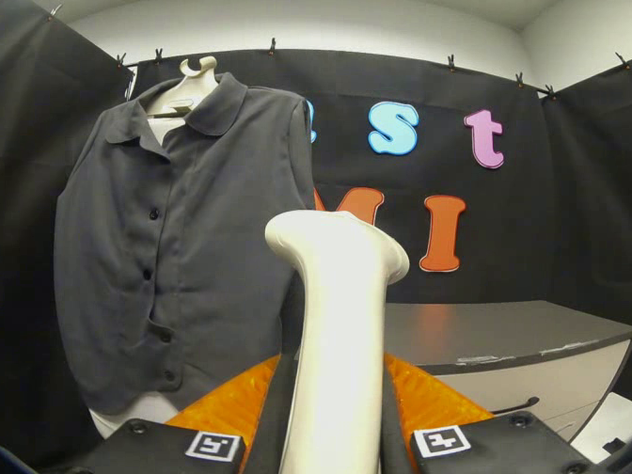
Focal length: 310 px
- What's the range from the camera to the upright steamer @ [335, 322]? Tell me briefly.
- The range from the camera to the upright steamer @ [335, 322] is 0.121 m.
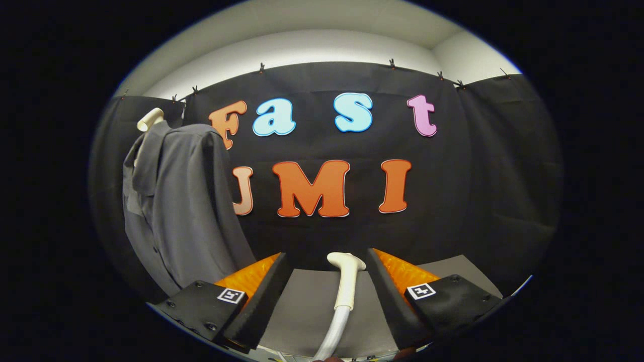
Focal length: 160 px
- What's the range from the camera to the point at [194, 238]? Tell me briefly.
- The range from the camera to the point at [194, 238] is 0.169 m.
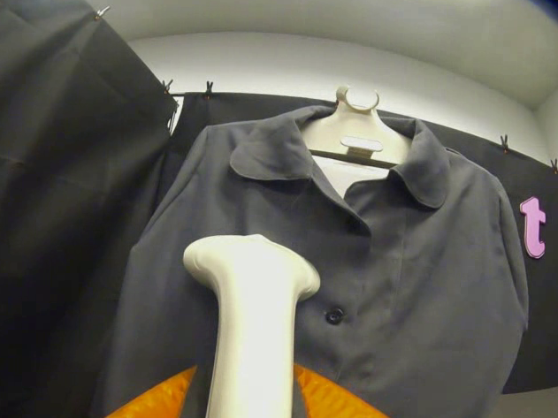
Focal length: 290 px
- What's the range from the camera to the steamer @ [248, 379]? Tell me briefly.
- The range from the camera to the steamer @ [248, 379] is 0.091 m.
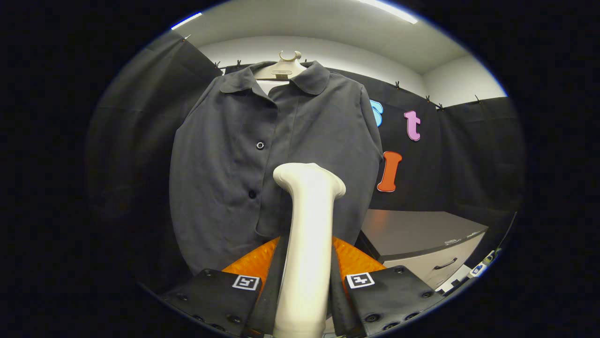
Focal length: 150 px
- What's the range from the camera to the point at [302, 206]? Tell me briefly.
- The range from the camera to the point at [302, 206] is 0.133 m.
